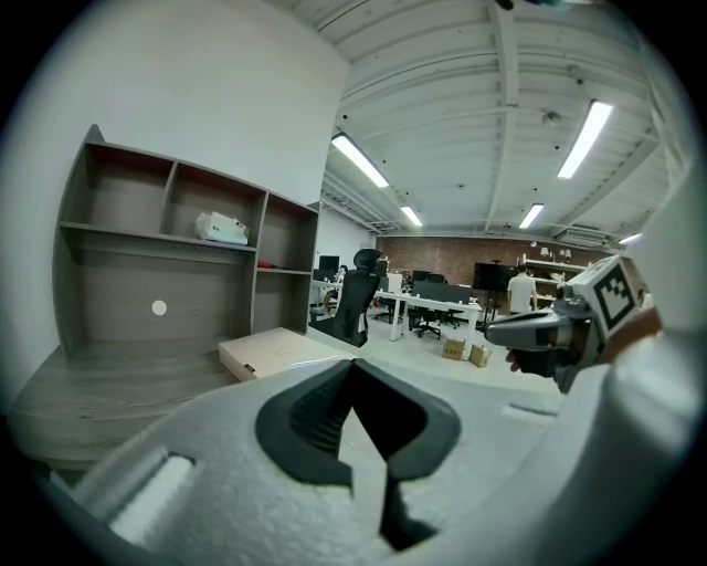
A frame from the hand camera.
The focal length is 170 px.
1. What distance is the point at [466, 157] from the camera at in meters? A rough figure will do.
Around 1.8m.
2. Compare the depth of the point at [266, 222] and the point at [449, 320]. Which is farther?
The point at [449, 320].
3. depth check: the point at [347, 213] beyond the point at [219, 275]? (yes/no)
Yes.
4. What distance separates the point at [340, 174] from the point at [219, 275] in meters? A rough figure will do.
Around 3.0m.
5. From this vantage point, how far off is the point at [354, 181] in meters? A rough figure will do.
Around 3.0m.
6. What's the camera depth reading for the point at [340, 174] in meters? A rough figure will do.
Around 2.8m.
